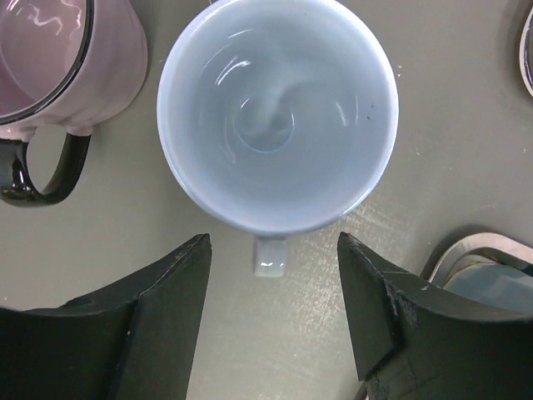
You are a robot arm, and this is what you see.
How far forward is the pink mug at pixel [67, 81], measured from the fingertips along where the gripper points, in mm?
24 mm
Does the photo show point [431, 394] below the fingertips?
yes
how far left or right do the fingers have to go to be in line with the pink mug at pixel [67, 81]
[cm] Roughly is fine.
left 7 cm
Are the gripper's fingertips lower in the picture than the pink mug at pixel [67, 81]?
yes
